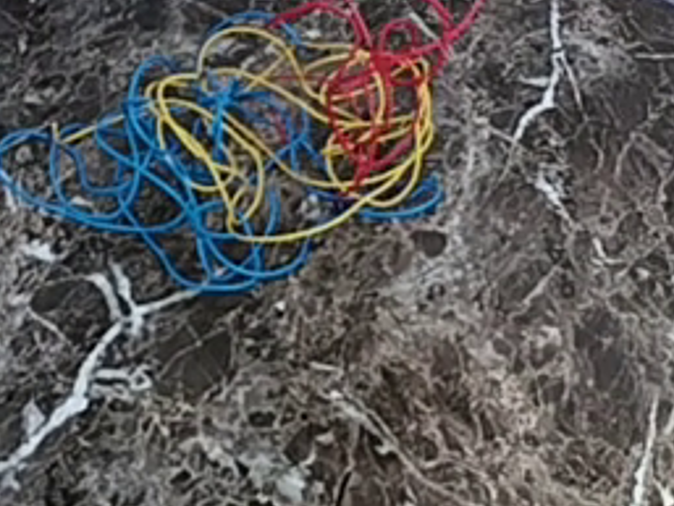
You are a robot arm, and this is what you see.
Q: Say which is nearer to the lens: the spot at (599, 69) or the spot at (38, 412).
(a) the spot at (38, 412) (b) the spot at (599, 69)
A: a
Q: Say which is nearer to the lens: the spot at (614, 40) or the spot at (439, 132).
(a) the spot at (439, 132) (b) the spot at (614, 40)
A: a
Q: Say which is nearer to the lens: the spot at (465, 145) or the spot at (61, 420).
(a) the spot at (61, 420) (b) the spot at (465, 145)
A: a
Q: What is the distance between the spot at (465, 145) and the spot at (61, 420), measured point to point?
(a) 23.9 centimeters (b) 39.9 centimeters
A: a
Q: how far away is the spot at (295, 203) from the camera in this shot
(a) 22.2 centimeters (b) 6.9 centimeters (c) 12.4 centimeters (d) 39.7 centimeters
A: d
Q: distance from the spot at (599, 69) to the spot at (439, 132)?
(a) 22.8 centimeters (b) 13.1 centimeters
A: b
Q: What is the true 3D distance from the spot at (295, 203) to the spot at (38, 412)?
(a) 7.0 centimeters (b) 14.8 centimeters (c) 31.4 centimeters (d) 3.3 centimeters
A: b
